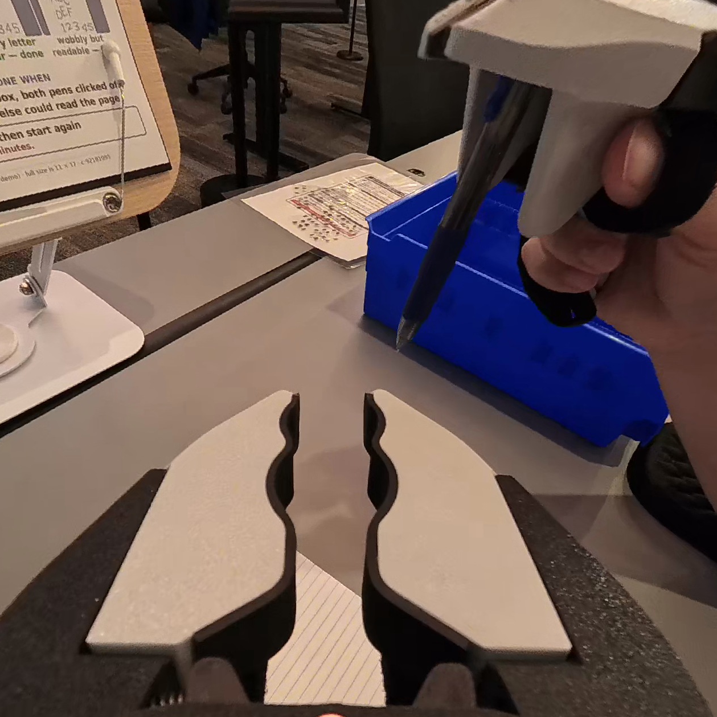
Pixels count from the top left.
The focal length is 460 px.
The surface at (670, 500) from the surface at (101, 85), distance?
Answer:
0.488 metres
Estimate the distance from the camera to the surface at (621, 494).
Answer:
0.370 metres
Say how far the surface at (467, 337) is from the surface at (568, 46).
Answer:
0.321 metres
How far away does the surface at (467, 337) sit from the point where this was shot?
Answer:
0.430 metres
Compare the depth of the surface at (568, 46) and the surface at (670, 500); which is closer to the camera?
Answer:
the surface at (568, 46)
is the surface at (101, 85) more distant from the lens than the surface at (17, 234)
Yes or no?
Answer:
yes
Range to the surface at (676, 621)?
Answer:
0.293 metres
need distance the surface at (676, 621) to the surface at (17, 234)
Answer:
0.476 metres
